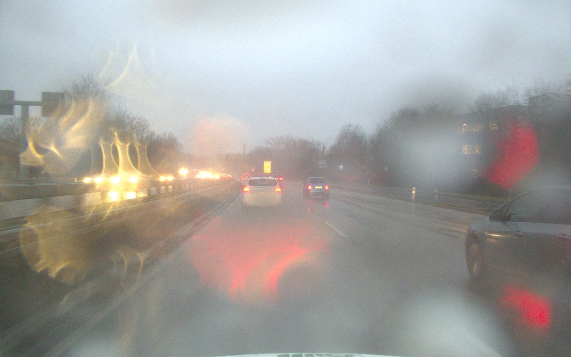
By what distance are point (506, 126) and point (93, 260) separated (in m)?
46.1

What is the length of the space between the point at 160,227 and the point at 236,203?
226 inches

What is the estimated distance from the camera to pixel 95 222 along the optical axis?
28.0 feet

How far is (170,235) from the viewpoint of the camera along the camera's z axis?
12.0 meters

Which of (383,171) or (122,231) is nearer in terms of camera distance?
(122,231)

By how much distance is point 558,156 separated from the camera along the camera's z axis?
4545cm

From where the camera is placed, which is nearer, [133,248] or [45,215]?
[45,215]

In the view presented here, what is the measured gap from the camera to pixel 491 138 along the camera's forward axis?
157ft

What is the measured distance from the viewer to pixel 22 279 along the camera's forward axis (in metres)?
6.43

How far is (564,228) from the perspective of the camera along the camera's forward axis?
17.9 ft

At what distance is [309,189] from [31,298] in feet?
90.8

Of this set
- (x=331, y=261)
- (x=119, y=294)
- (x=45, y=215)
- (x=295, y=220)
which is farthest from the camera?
(x=295, y=220)

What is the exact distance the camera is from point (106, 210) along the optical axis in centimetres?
1008

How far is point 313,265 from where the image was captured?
336 inches

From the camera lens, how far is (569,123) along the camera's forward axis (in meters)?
40.2

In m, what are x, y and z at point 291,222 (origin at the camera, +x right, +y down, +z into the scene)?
(0.07, 1.80, 19.32)

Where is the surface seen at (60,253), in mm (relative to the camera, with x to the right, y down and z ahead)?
(-4014, 1289, 8384)

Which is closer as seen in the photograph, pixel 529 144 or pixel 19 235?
pixel 19 235

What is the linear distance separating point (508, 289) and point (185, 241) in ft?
24.2

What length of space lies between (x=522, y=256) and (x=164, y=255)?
6258 millimetres

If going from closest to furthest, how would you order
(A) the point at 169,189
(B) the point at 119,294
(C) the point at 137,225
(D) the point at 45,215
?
(B) the point at 119,294, (D) the point at 45,215, (C) the point at 137,225, (A) the point at 169,189

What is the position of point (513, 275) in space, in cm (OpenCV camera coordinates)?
(301, 128, 647)

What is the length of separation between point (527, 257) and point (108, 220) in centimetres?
715
